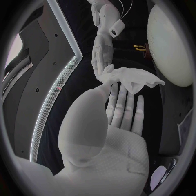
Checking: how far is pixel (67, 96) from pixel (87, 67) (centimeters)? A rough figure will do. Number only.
65

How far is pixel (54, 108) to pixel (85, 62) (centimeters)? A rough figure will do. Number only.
119

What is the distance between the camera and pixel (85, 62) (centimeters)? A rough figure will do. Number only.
128

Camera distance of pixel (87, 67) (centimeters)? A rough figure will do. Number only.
112

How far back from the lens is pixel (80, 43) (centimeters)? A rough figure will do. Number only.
117

